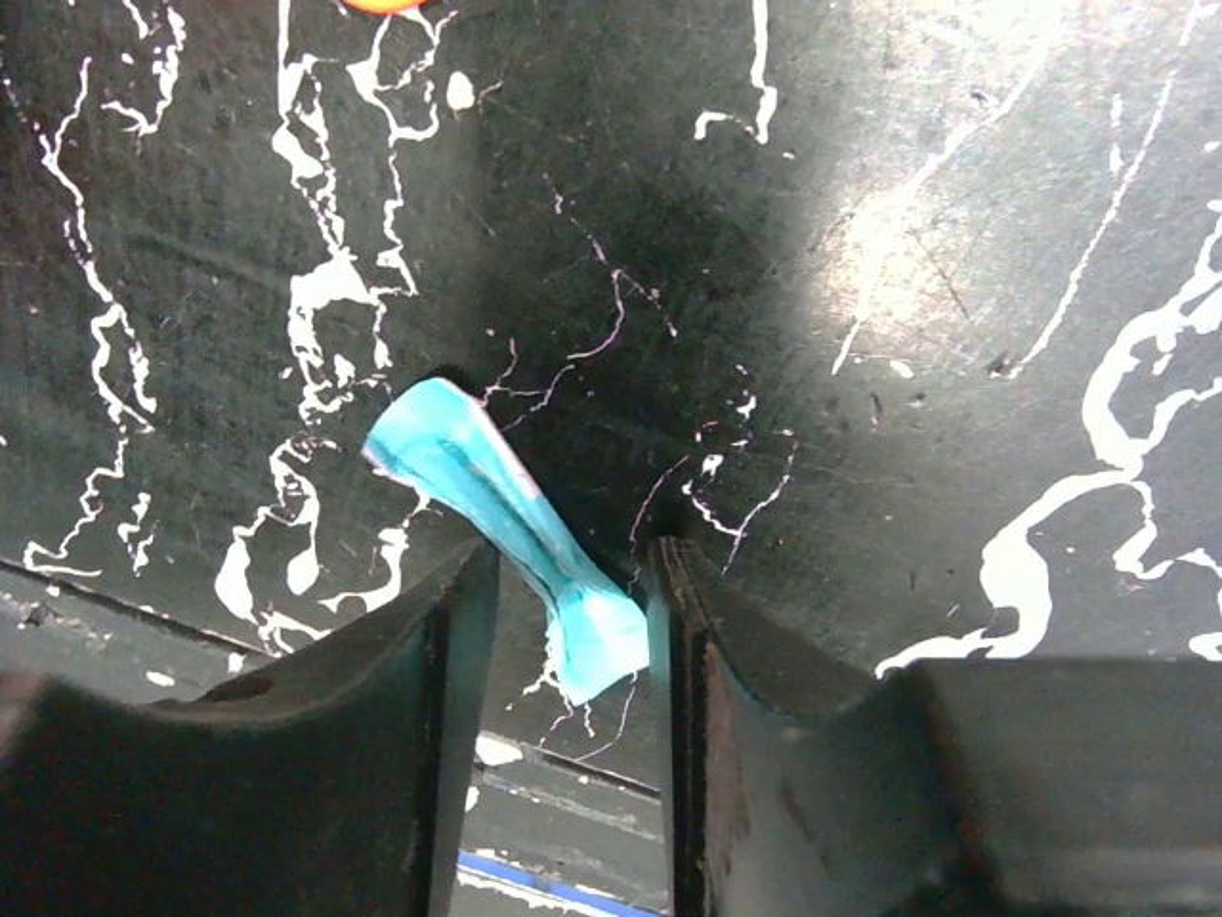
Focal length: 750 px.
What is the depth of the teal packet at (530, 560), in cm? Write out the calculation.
Actual size ≈ 7.4 cm
Endpoints: (397, 399), (626, 676)
Apparent size = sqrt((626 - 397)^2 + (676 - 399)^2) = 359 px
Distance from the camera = focal length * actual size / apparent size = 750 * 7.4 / 359 = 15.5 cm
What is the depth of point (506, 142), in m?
0.11
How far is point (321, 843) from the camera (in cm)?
6.1
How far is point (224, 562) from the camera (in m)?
0.17
